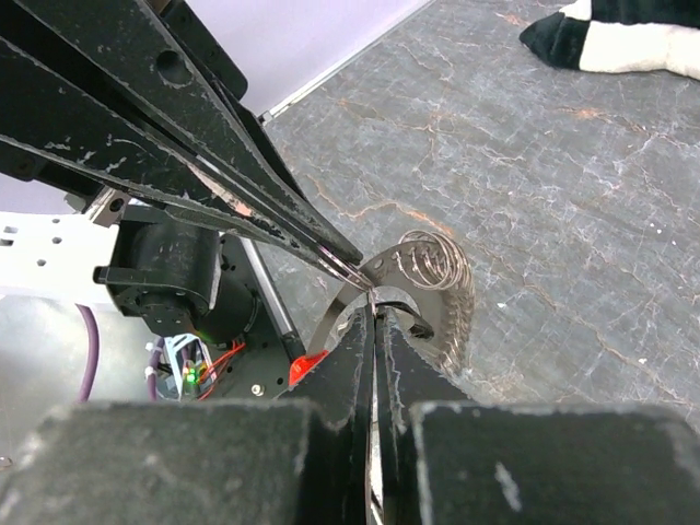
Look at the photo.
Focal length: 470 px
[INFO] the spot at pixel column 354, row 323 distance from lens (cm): 12.7
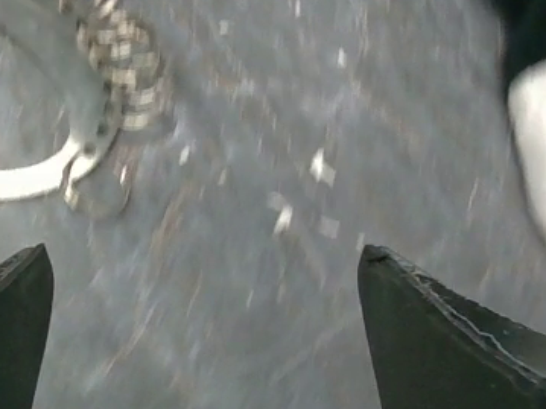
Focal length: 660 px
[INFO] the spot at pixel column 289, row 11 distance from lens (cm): 25.6
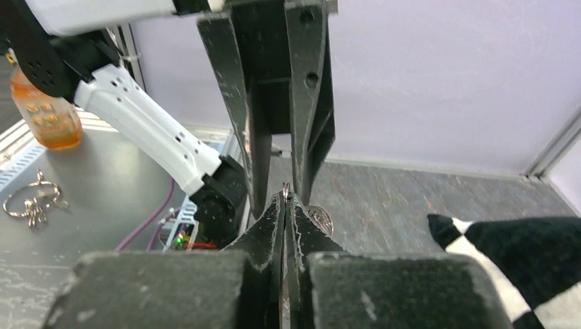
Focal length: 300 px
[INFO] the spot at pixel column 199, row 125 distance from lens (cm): 75.3
